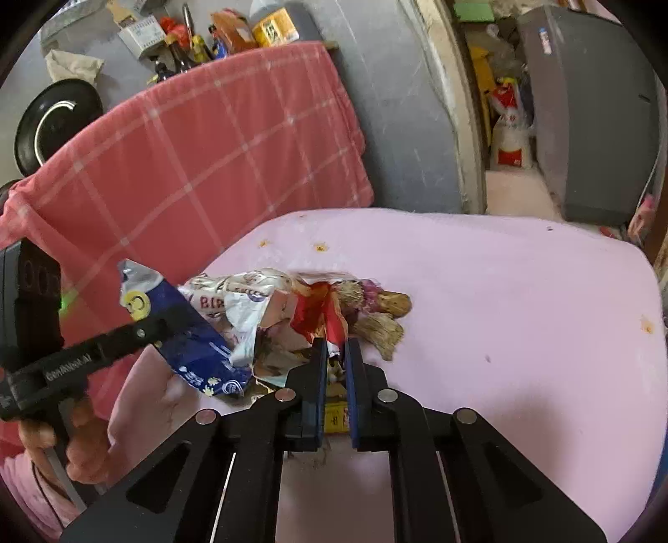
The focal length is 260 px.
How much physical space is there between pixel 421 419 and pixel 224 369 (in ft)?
0.422

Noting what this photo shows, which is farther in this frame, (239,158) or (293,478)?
(239,158)

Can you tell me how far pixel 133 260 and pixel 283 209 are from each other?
0.812 feet

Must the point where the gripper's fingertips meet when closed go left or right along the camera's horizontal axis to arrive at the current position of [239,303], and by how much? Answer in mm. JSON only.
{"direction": "left", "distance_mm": 57}

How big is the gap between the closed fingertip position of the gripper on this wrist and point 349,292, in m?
0.054

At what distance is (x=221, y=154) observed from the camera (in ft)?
0.946

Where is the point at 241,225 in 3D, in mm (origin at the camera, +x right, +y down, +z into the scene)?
(-131, -78, 353)

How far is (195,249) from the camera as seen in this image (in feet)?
0.997

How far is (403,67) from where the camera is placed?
392 mm

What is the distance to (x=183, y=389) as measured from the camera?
165 millimetres

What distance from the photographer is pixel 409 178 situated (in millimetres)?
610

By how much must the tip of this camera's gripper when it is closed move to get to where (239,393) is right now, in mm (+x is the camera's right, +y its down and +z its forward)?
(-59, 36, 14)

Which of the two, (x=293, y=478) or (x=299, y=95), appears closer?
(x=293, y=478)

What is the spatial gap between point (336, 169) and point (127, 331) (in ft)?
1.497

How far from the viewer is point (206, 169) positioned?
10.98 inches

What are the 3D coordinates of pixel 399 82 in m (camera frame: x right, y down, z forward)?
(0.147, -0.429, 0.426)

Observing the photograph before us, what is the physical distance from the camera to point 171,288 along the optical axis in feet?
0.542

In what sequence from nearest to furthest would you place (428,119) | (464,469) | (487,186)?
(464,469)
(428,119)
(487,186)

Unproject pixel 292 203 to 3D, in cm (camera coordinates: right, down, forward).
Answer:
(-6.6, -12.8, 41.7)

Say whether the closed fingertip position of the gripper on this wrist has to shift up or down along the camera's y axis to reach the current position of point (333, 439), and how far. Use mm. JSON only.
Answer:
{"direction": "down", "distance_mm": 40}

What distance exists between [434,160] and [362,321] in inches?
21.33

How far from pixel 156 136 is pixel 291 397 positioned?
0.302 meters

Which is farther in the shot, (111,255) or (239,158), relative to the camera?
(239,158)

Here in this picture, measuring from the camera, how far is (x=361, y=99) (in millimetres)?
498

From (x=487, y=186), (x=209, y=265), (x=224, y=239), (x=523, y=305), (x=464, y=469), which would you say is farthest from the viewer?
(x=487, y=186)

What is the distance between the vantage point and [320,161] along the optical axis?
1.439ft

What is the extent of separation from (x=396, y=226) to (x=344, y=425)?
0.170 meters
